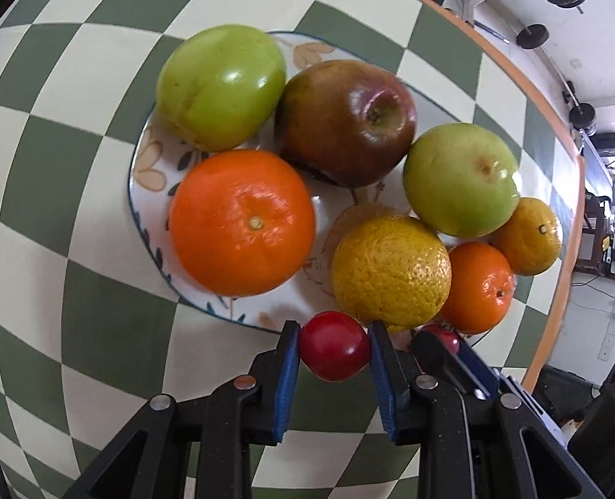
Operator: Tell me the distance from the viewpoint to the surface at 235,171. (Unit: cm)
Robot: 9.9
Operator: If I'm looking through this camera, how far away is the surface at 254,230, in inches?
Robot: 4.0
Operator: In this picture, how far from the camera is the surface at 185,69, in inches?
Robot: 3.2
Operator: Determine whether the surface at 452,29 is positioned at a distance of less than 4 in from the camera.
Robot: No
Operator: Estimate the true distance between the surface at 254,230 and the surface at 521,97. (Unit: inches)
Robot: 12.5
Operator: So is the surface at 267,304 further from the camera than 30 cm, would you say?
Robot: No
